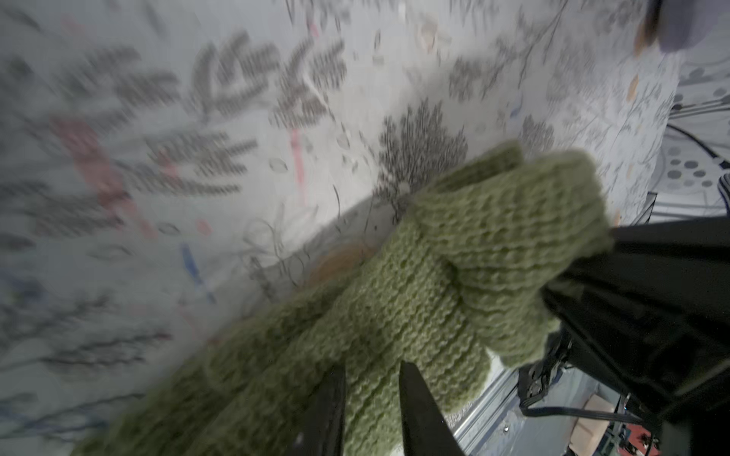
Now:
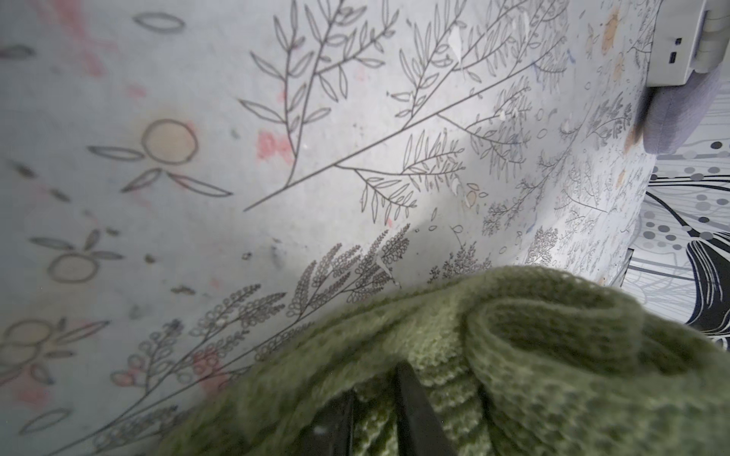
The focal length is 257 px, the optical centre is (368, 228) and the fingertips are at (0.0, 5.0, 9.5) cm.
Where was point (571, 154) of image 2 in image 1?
[562, 27]
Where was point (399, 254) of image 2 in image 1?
[335, 81]
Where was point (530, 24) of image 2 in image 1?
out of view
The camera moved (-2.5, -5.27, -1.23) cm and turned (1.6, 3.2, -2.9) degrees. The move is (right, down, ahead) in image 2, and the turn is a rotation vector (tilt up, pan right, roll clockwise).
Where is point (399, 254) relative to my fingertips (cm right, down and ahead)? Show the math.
In image 1: (335, 81)
Lens distortion: small
Corrected for the turn = (335, 81) rotated by (-1.6, -3.2, 2.9) degrees = (328, 87)
Parallax in y = 87 − 254 = -167 px
Pixels from centre = 87 − 228 = -141 px
Depth = (focal length × move down − pixels from centre × move ahead) / parallax = (257 × (-5.27) − (-141) × (-1.23)) / (-167) = (-1354.39 − 173.43) / (-167) = -1527.82 / (-167) = 9.1 cm
Right of the camera = (x − centre x) × depth / focal length = (399 − 368) × 9.1 / 257 = 1.1 cm
Down from the camera = (y − centre y) × depth / focal length = (254 − 228) × 9.1 / 257 = 0.9 cm
From the fingertips = (right, down, depth) − fingertips = (1.1, 0.9, 9.1) − (0.0, 5.0, 9.5) = (1.1, -4.1, -0.4) cm
If I closed now, would that point be between the fingertips? no
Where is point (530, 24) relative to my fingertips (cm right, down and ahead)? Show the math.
In image 1: out of view, so can't triangulate
Estimated depth ≈ 10.7 cm
Right of the camera ≈ 6.7 cm
Down from the camera ≈ -8.0 cm
From the fingertips = (right, down, depth) − fingertips = (6.7, -8.0, 10.7) − (0.0, 5.0, 9.5) = (6.7, -13.0, 1.2) cm
If I closed now, would that point be between the fingertips? no
